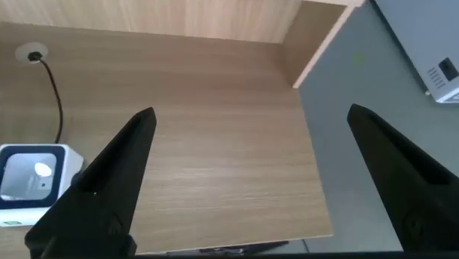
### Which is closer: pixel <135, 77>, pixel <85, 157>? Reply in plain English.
Depth-wise, of pixel <135, 77> and pixel <85, 157>, the nearer is pixel <85, 157>.

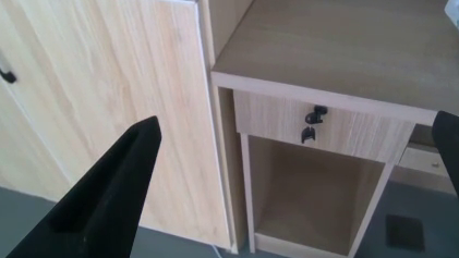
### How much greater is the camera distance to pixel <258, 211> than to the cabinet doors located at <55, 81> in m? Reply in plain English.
Pixel <258, 211> sits deeper in the scene than the cabinet doors located at <55, 81>, by 0.23 meters.

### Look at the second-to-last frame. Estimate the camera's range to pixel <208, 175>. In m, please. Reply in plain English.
Pixel <208, 175> lies at roughly 0.47 meters from the camera.

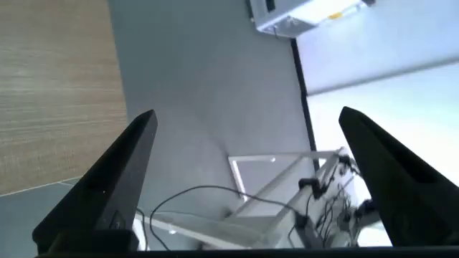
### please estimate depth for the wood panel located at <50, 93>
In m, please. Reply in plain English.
The image puts the wood panel located at <50, 93> at a depth of 0.33 meters.

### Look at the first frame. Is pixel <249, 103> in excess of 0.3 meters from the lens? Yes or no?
yes

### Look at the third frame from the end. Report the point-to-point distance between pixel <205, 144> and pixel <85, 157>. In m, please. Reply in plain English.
The 3D distance between pixel <205, 144> and pixel <85, 157> comes to 0.21 meters.

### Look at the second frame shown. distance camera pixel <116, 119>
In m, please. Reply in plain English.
The camera is separated from pixel <116, 119> by 0.66 meters.

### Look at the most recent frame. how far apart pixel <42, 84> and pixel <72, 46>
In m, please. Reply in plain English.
The real-world distance between pixel <42, 84> and pixel <72, 46> is approximately 0.08 meters.

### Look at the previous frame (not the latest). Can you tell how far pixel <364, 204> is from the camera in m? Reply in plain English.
The camera is separated from pixel <364, 204> by 0.72 meters.

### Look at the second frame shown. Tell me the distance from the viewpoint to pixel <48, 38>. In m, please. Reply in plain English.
The distance from the camera to pixel <48, 38> is 0.57 meters.

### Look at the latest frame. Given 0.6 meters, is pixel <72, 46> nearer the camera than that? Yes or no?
yes

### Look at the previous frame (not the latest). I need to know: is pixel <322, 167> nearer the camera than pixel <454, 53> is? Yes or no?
no

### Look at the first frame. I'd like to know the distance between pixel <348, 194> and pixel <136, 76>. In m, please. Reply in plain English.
The vector from pixel <348, 194> to pixel <136, 76> has a length of 1.29 meters.

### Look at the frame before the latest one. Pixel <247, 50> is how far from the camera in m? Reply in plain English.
From where the picture was taken, pixel <247, 50> is about 0.55 meters away.

